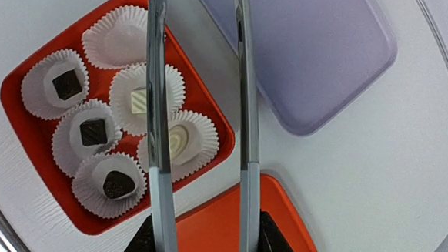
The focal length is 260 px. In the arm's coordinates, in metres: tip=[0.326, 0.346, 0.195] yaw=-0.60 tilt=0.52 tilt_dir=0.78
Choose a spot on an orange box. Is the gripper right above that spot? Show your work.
Orange box: at (21, 73)
Where the gripper would land: (187, 150)
Offset right in the picture ≈ -0.179 m
Offset up in the picture ≈ 0.082 m
Picture right, in the arm's axes = (cos(yaw), sin(yaw)) = (cos(-0.60), sin(-0.60)) = (0.825, -0.565)
Picture up, in the arm's axes = (-sin(yaw), cos(yaw)) = (0.565, 0.825)
Move = offset right × picture right + offset up × picture up = -0.179 × (0.825, -0.565) + 0.082 × (0.565, 0.825) = (-0.101, 0.169) m
New position = tip + move = (0.326, 0.346) + (-0.101, 0.169) = (0.225, 0.515) m
Length of the move = √((-0.101)² + 0.169²) = 0.197 m
Lined up (within 0.02 m)? 0.197 ≥ 0.02, so no
